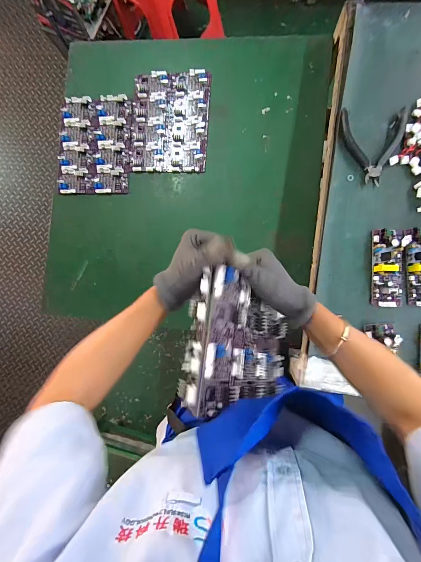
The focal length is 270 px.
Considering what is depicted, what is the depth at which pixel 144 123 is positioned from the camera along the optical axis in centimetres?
65.0

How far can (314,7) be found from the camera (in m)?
1.289

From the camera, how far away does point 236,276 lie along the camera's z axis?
34.9 centimetres

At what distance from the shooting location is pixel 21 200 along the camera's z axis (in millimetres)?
1459

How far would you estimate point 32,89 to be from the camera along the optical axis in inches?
59.14

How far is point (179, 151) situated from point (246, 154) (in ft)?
0.522

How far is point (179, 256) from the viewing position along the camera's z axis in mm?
354

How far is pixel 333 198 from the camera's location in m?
0.527

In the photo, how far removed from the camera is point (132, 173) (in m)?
0.654

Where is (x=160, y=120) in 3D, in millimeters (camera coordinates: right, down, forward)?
(-120, -383, 643)

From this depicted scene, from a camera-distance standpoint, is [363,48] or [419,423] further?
[363,48]

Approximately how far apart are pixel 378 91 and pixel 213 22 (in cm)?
103.0

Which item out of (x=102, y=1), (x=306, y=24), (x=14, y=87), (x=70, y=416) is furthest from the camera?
(x=14, y=87)

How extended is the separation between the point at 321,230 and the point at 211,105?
39.1 cm

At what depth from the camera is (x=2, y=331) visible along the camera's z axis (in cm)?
147.8

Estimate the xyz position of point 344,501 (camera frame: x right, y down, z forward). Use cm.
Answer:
(10.7, 17.7, 21.7)

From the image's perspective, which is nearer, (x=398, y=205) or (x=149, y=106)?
(x=398, y=205)

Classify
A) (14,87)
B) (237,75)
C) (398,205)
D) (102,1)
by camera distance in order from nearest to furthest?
1. (398,205)
2. (237,75)
3. (102,1)
4. (14,87)

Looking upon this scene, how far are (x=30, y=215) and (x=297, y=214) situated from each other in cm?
145.6

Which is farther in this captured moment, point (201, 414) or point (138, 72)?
point (138, 72)

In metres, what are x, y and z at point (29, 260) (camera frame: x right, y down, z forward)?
(-0.975, -0.112, 1.453)

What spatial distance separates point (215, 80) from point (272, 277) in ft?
1.775

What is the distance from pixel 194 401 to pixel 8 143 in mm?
1859
